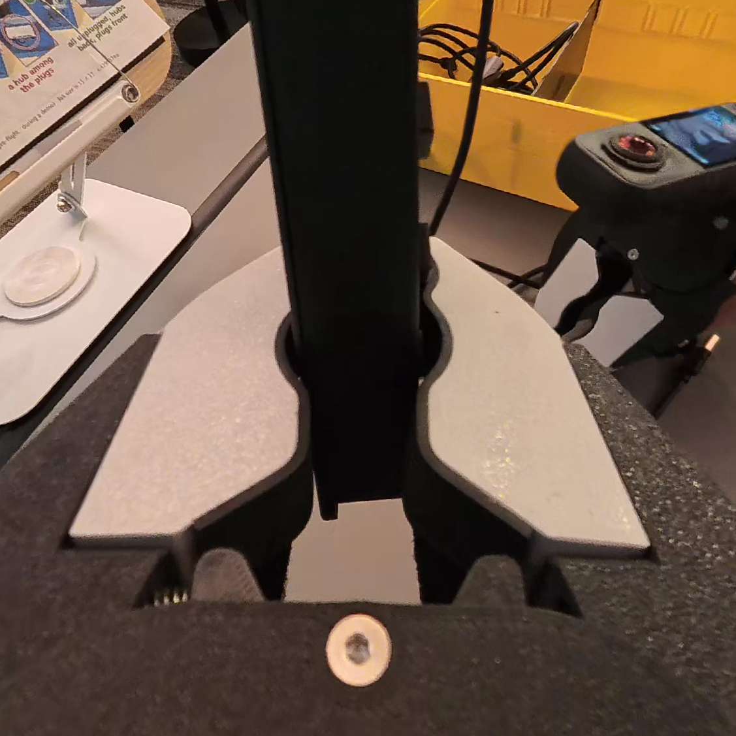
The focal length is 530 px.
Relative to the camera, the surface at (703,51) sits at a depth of 0.419 m.
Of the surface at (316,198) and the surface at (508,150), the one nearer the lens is the surface at (316,198).
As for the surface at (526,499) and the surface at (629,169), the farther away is the surface at (629,169).
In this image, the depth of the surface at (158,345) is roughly 0.091 m.
